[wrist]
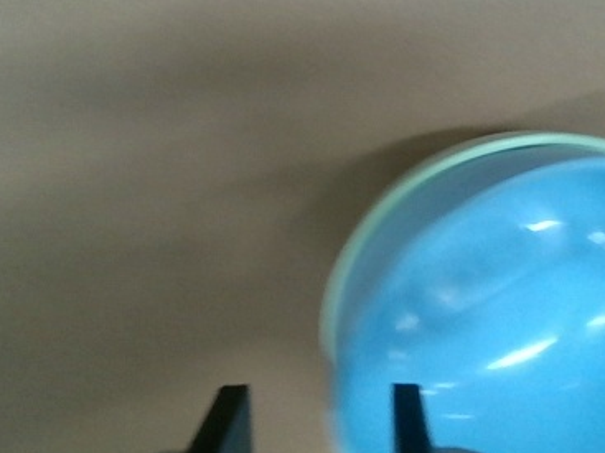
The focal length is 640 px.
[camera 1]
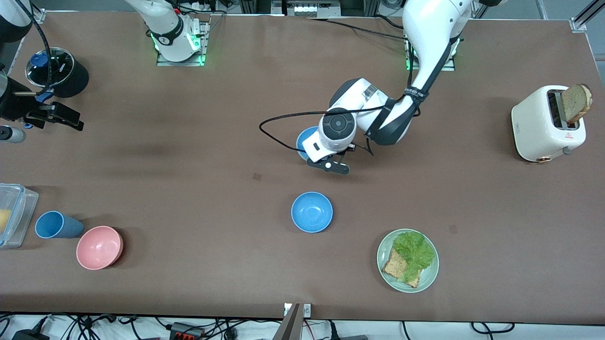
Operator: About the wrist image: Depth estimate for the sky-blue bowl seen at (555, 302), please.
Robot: Roughly 23.9 centimeters.
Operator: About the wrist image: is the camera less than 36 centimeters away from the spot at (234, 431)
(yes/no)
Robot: yes
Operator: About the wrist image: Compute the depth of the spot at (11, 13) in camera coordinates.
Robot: Looks like 22.7 centimeters.
